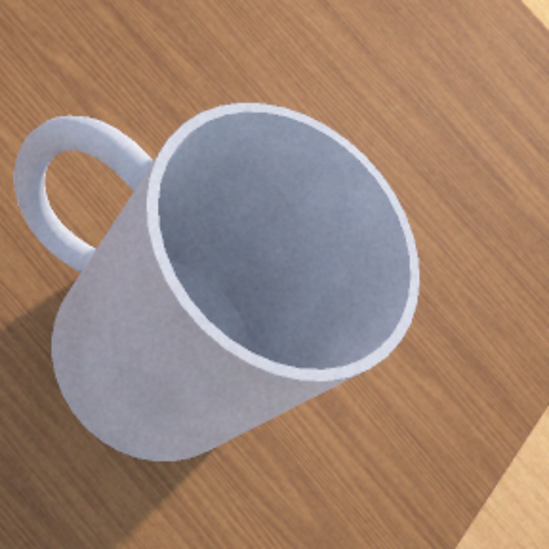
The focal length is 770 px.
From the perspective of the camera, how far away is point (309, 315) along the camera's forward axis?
0.269 metres

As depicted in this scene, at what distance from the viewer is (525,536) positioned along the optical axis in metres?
1.179

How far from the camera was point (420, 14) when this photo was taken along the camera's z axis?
0.457m

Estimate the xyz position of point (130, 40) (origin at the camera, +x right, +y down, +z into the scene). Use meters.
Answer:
(-0.066, -0.107, 0.346)

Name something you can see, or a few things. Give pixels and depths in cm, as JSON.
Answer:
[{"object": "mug", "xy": [241, 254], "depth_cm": 28.8}]

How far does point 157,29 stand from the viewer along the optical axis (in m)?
0.356

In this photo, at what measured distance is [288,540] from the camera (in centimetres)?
28.5

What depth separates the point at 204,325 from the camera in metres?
0.183

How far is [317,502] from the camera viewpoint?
0.975 ft

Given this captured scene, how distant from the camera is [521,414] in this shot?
1.201 feet

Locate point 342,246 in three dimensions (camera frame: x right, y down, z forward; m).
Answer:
(0.021, -0.009, 0.251)
